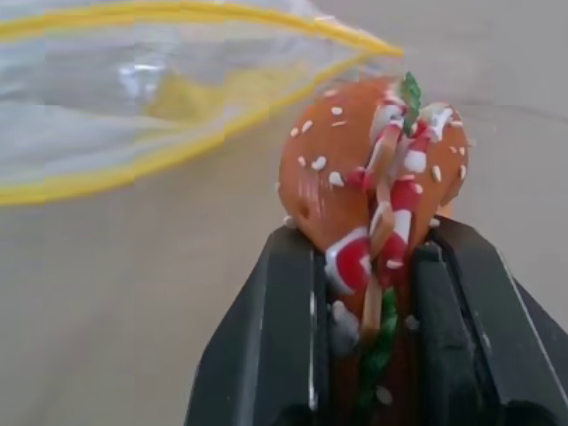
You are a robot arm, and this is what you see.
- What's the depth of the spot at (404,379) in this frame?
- 6.6 centimeters.
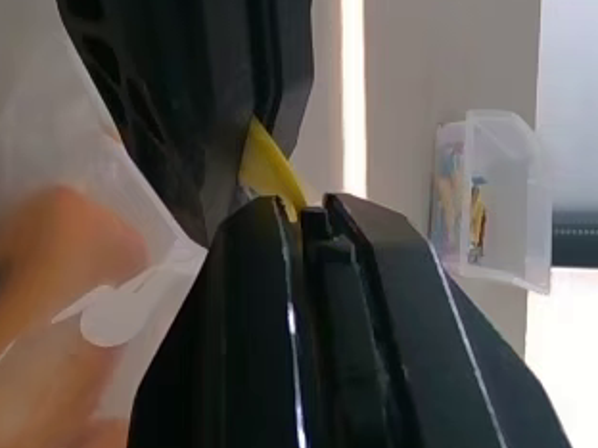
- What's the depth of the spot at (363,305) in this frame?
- 7.1 centimeters.
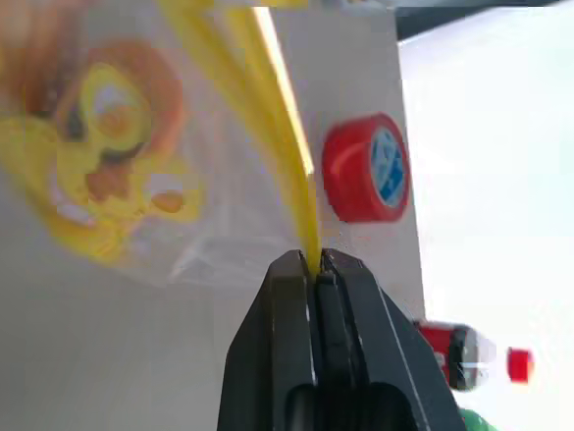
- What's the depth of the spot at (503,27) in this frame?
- 72.2 centimeters.
